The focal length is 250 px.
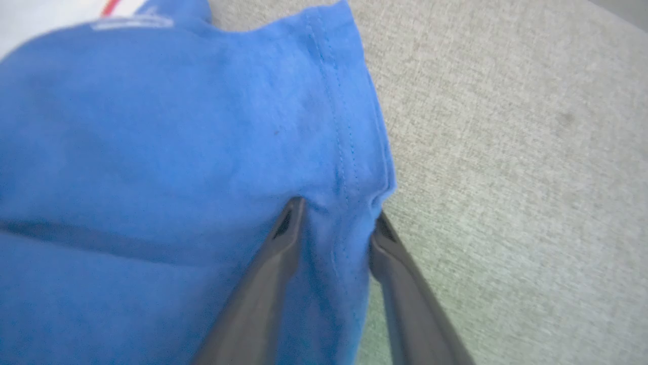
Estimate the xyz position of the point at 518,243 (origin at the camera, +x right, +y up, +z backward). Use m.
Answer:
(0.077, -0.025, -0.098)

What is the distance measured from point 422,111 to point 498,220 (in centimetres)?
5.3

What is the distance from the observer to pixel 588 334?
0.321ft

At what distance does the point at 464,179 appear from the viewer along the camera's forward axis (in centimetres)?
9.9

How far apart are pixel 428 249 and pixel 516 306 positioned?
0.141 feet

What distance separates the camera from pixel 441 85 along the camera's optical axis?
4.00 inches

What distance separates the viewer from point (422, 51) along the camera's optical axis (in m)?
0.103

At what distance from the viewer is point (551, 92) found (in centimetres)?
10.6

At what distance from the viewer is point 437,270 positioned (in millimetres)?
95

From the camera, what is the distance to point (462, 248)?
0.097m

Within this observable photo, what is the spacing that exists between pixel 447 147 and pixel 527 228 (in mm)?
46

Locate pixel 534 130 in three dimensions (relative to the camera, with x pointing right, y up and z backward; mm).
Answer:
(88, 21, -103)

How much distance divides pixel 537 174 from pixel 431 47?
68mm

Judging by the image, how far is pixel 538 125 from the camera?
10.4 cm
